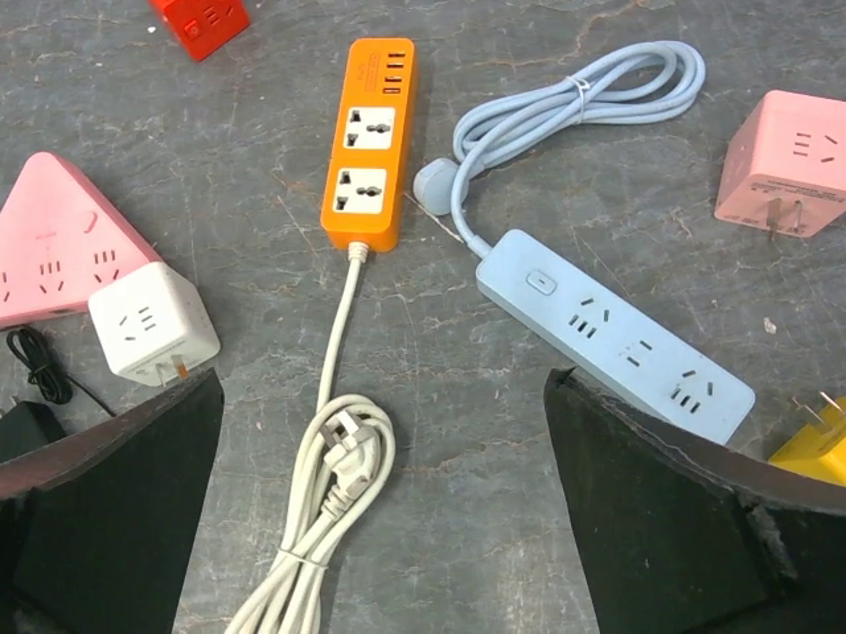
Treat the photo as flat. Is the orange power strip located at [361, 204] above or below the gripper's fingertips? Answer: Above
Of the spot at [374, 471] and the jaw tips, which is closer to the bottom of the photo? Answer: The spot at [374, 471]
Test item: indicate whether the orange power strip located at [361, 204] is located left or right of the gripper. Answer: Left
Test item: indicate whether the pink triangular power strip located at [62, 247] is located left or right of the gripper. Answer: Left
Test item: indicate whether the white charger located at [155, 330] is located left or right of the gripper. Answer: Left
